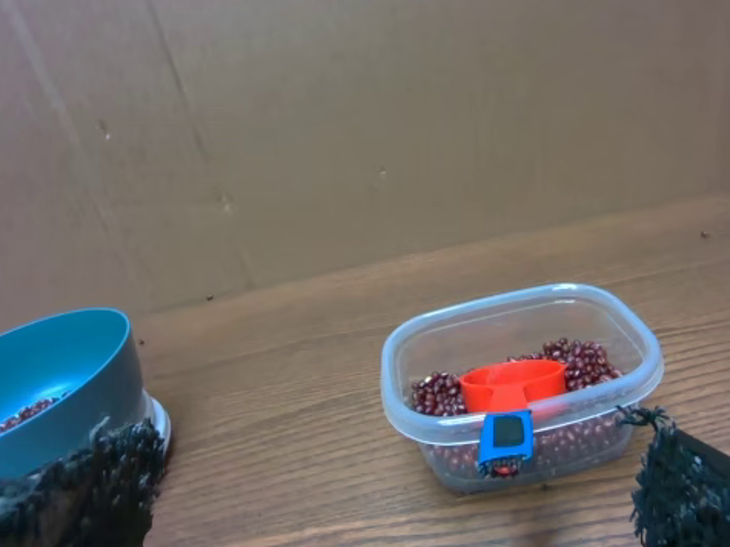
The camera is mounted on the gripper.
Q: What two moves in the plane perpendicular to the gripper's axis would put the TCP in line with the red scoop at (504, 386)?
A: The alignment correction needed for the red scoop at (504, 386) in the gripper frame is 54 mm to the right and 104 mm down.
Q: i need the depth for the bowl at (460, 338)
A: Close to 354 mm.
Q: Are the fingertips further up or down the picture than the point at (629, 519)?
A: The fingertips are further up in the picture.
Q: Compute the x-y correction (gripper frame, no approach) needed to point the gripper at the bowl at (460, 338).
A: To line the gripper up with the bowl at (460, 338) in its own frame, it should move 37 mm to the right and 121 mm down.
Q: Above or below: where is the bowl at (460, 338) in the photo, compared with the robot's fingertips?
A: The bowl at (460, 338) appears above the robot's fingertips in the photo.
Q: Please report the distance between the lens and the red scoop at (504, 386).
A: The camera is 277 mm from the red scoop at (504, 386).
